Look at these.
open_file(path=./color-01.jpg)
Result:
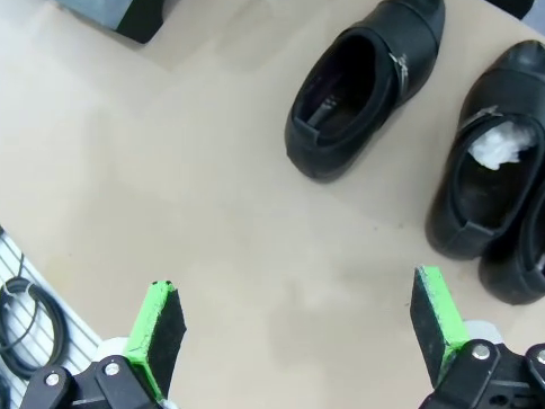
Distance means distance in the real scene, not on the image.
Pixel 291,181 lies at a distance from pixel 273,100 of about 9.5 cm.
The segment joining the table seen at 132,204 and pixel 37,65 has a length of 29.8 cm.
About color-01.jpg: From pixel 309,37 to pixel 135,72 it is 22.2 cm.
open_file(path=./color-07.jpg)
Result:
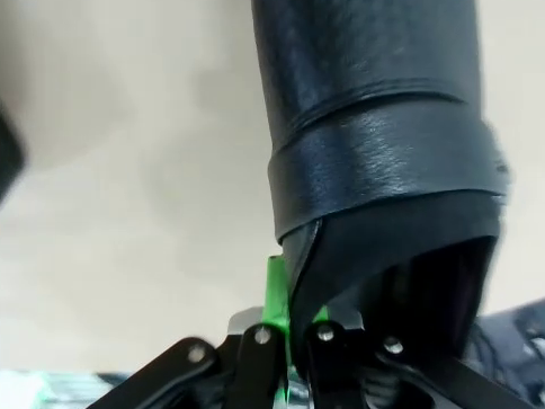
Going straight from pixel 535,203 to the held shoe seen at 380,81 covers 30.0 cm.
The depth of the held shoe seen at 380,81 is 9.7 cm.
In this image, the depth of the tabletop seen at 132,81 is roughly 25.9 cm.
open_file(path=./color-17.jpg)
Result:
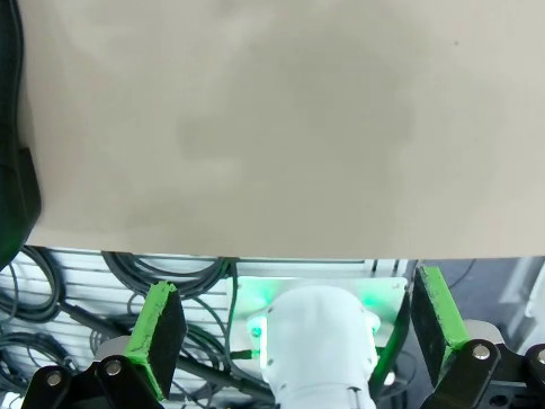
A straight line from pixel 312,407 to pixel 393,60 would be 34.0 cm long.
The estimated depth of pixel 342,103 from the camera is 26.3 cm.
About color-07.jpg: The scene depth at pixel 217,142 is 28.6 cm.
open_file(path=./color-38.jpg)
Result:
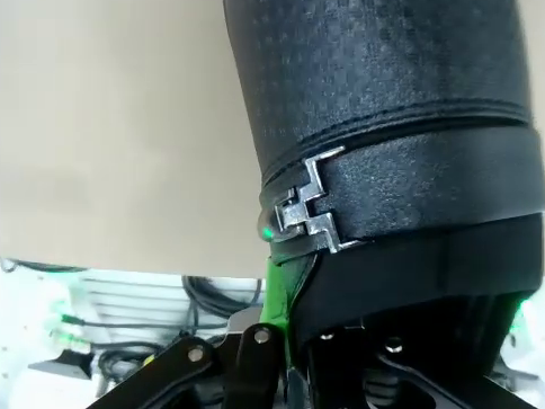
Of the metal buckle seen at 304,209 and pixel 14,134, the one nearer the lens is the metal buckle seen at 304,209.
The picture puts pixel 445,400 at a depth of 7.9 cm.
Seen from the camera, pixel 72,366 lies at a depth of 61.5 cm.
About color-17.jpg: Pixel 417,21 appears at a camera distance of 23.3 cm.
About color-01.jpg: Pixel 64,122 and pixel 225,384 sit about 38.6 cm from each other.
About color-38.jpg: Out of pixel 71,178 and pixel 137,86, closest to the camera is pixel 137,86.
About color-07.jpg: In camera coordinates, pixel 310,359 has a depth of 9.7 cm.
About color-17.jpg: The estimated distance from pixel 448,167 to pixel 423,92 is 6.4 cm.
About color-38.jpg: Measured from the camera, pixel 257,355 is 9.8 cm away.
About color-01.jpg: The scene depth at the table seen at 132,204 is 44.9 cm.
